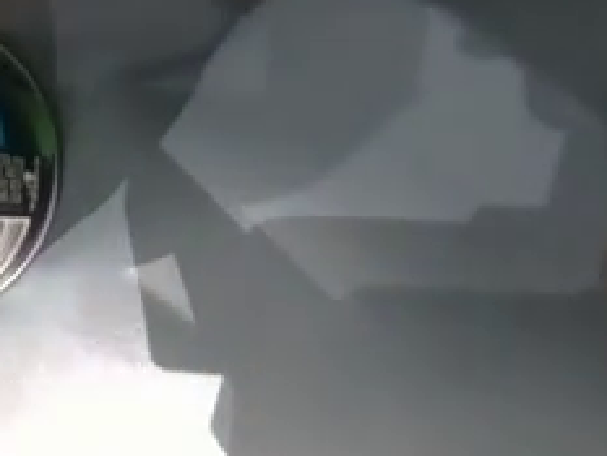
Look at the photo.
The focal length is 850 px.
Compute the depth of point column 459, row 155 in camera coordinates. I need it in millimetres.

About 196 millimetres

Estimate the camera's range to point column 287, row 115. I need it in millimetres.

About 199 millimetres

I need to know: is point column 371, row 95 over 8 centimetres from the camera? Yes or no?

Yes

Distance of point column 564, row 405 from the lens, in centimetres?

About 19.0 centimetres

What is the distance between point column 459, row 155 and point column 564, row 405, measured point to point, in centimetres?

About 5.9 centimetres

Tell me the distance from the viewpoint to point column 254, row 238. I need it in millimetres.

About 197 millimetres

